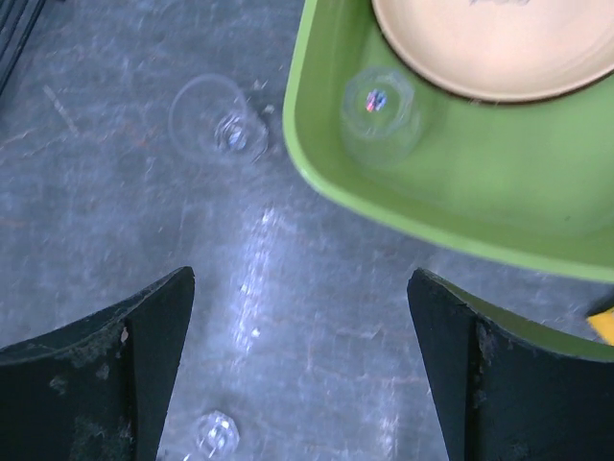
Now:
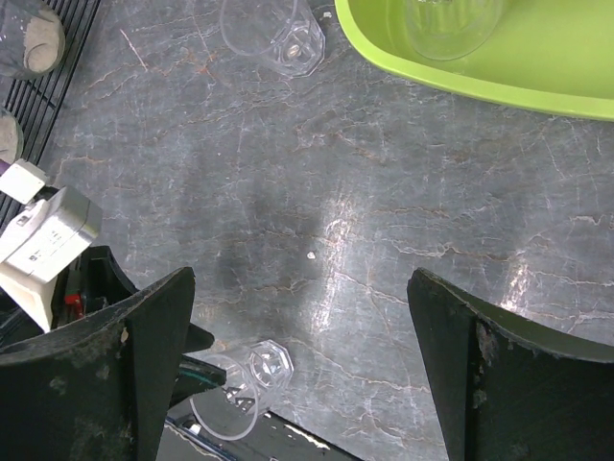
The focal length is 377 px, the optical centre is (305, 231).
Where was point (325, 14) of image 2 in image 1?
[267, 108]
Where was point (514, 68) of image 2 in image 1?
[431, 182]
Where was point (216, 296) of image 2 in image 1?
hidden
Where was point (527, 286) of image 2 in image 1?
hidden
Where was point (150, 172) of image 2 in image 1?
[82, 241]
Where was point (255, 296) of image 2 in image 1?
[200, 370]
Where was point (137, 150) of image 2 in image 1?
[67, 216]
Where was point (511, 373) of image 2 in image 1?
on the gripper
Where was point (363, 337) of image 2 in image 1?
[305, 408]
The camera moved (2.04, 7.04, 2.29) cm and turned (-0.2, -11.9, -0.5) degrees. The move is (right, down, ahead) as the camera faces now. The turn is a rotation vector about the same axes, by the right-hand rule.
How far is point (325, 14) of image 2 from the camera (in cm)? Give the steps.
In image 1: (267, 108)
Lens distortion: small
Corrected for the turn = (267, 108) rotated by (0.2, 11.9, 0.5) degrees = (347, 106)
Parallax in y = 106 − 14 = 92 px
Pixels from centre = 106 − 231 = -125 px
Depth = (focal length × move down − pixels from centre × move ahead) / parallax = (377 × 7.04 − (-125) × 2.29) / 92 = (2654.08 − (-286.25)) / 92 = 2940.33 / 92 = 32.0 cm
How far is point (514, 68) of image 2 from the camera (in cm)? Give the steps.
In image 1: (431, 182)
Lens distortion: small
Corrected for the turn = (431, 182) rotated by (0.2, 11.9, 0.5) degrees = (527, 177)
Parallax in y = 177 − 68 = 109 px
Pixels from centre = 177 − 231 = -54 px
Depth = (focal length × move down − pixels from centre × move ahead) / parallax = (377 × 7.04 − (-54) × 2.29) / 109 = (2654.08 − (-123.66)) / 109 = 2777.74 / 109 = 25.5 cm
